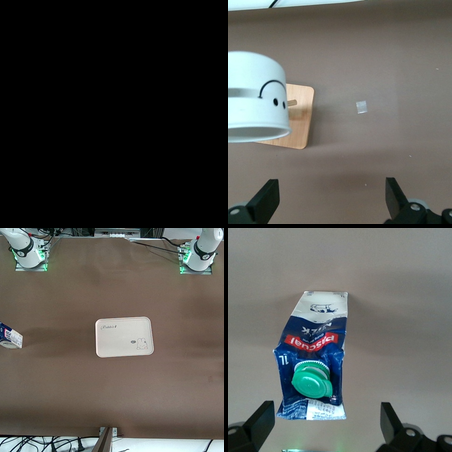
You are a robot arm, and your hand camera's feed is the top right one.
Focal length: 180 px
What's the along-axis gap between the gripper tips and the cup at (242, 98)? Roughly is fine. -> Approx. 1 centimeter.
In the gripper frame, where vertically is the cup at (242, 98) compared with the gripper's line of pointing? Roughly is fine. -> Up by 8 centimeters.
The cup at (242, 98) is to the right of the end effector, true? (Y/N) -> N.
